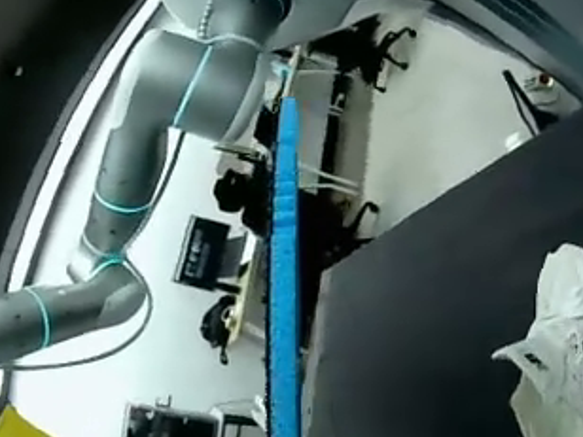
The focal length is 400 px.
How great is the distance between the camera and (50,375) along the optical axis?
8.565ft

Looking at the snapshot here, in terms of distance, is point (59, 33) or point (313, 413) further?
point (59, 33)

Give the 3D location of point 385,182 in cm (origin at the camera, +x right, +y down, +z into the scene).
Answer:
(65.2, -26.6, 276.3)

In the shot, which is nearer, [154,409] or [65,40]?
[154,409]

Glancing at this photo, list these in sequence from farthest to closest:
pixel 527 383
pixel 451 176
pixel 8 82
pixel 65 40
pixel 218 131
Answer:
pixel 65 40
pixel 8 82
pixel 451 176
pixel 218 131
pixel 527 383

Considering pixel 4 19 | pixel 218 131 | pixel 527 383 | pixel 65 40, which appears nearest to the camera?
pixel 527 383

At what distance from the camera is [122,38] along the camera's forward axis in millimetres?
3446

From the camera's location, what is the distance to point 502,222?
533 millimetres

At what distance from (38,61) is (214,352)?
327.9 centimetres

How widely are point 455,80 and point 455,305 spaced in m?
2.021

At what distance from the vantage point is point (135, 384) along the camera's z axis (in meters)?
2.806

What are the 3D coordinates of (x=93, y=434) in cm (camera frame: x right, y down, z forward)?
(-159.7, 162.7, 254.4)

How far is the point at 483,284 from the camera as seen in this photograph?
531mm

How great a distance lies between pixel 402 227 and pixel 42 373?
10.119 ft

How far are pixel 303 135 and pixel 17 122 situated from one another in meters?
2.808

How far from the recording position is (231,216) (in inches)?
139.65

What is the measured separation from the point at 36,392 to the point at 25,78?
283.8 centimetres

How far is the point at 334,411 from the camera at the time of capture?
85.9cm

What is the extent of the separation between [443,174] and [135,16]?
343.7cm

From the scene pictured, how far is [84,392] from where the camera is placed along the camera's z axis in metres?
2.650

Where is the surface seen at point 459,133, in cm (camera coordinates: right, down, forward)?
(89.1, -49.4, 201.0)

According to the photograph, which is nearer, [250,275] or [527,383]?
[527,383]

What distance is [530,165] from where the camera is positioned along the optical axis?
503 mm
